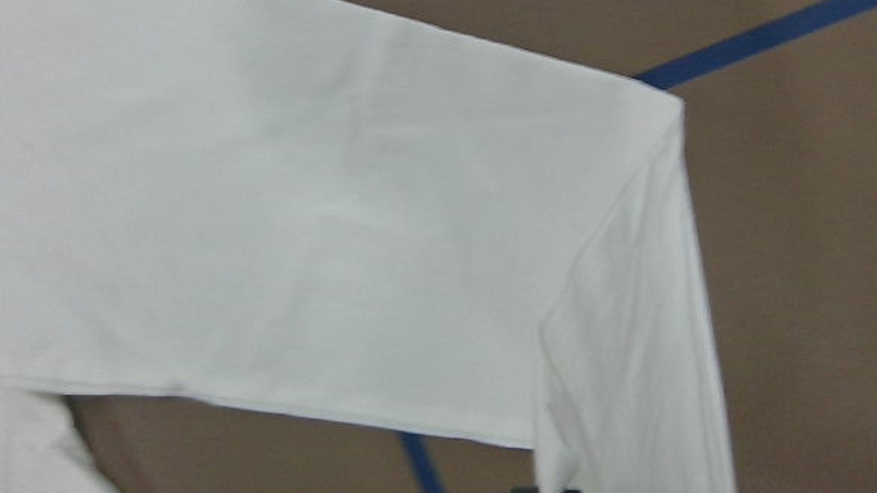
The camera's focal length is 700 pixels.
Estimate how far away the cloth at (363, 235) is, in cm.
30.7
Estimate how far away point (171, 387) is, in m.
0.32
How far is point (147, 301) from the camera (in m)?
0.32
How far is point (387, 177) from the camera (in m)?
0.30
